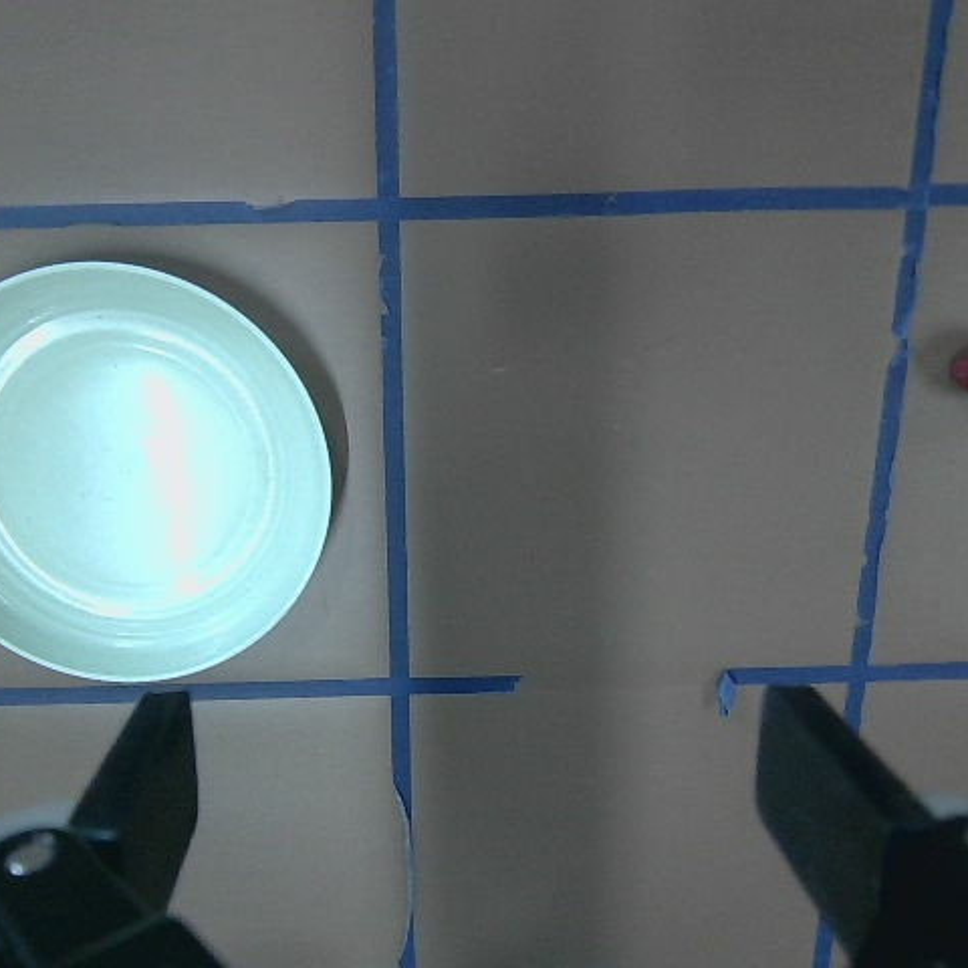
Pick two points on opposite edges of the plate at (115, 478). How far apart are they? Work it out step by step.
True span ≈ 19.9 cm
Edge pixels: (111, 263), (111, 680)
Span in the image = 680 − 263 = 417 px
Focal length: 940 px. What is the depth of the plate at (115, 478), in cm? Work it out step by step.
Depth = focal length × true span / span in the image = 940 × 19.9 / 417 = 44.9 cm
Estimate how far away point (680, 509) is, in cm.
46.4
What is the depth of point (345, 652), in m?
0.484
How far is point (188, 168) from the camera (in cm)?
41.9
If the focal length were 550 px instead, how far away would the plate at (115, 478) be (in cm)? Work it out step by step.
Depth = focal length × true span / span in the image = 550 × 19.9 / 417 = 26.2 cm
